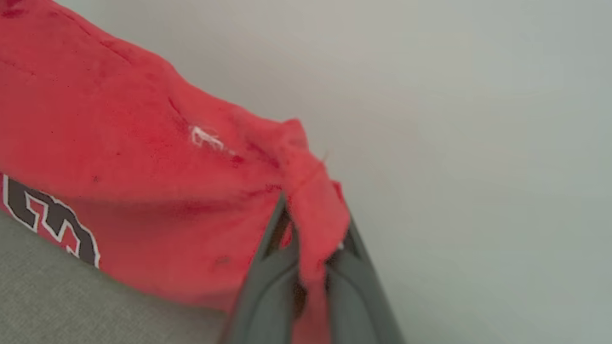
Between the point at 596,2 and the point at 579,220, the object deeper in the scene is the point at 579,220.
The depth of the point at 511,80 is 263 mm.
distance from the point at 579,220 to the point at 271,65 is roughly 258 mm
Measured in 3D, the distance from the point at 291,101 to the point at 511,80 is 170 mm.
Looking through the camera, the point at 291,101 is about 354 mm away.
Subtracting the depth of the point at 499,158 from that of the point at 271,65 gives 49 mm.
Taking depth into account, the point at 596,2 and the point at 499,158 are 112 mm apart.
